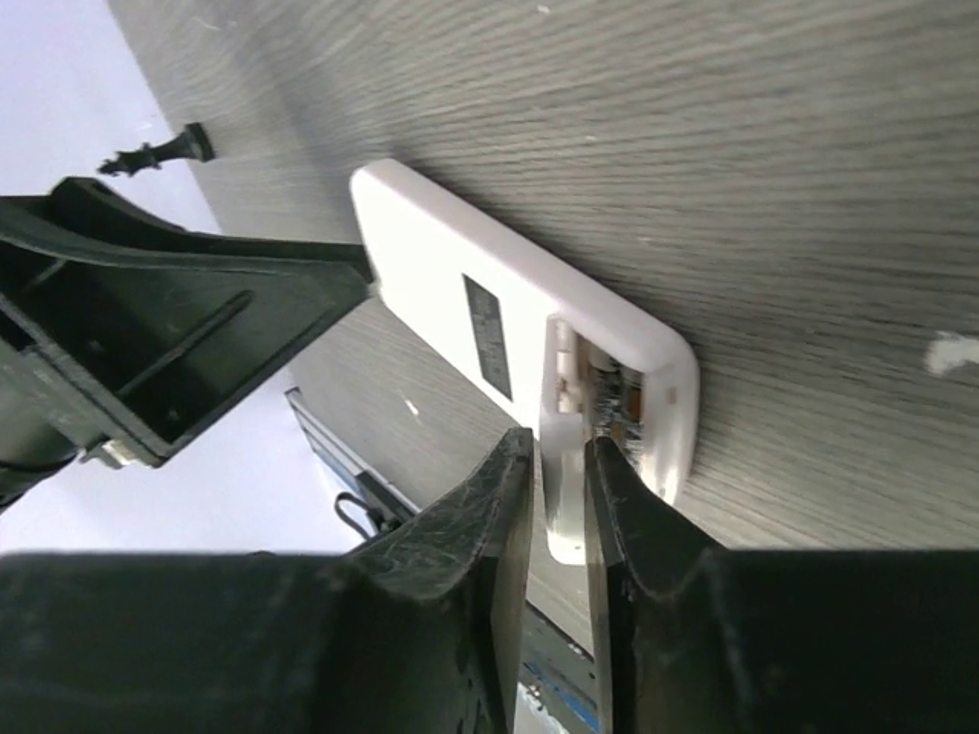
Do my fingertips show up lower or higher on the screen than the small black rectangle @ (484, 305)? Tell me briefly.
The fingertips are lower in the picture.
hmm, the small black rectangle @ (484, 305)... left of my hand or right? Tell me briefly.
Measured against the claw, the small black rectangle @ (484, 305) lies left.
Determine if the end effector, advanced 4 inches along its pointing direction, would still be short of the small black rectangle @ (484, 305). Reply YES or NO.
NO
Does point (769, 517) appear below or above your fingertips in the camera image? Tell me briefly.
Point (769, 517) appears below the fingertips in the camera image.
